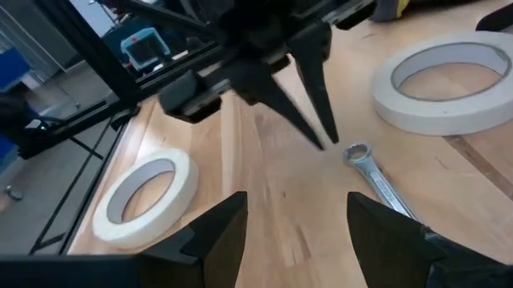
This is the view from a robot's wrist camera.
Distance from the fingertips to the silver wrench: 5.0 inches.
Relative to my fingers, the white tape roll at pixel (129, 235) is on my left.
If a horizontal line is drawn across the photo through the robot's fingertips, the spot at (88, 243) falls below it.
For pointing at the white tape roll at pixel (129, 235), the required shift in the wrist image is down.
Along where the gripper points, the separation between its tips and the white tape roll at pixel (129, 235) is 4.0 inches.
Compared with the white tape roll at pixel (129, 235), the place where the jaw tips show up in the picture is higher.
